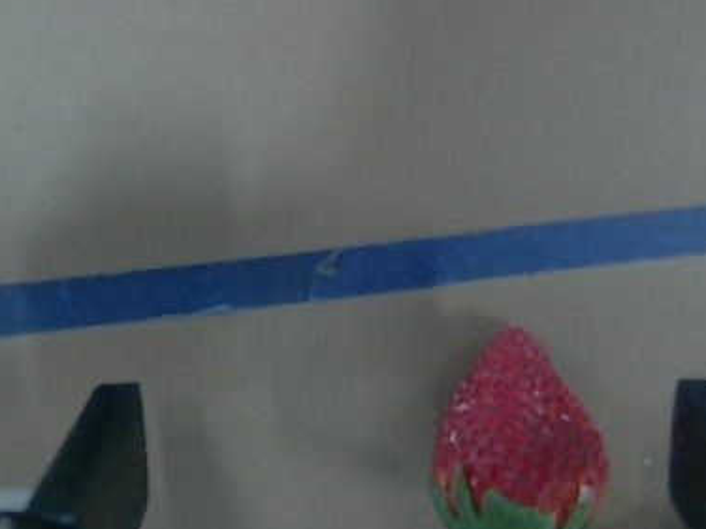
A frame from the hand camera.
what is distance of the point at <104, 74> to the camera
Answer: 13.9 cm
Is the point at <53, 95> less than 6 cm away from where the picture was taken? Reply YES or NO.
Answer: NO
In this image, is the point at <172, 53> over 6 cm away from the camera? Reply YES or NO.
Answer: YES
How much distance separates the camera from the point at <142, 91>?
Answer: 14.1 cm
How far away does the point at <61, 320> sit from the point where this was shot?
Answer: 15.4 cm
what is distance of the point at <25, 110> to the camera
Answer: 14.0 cm
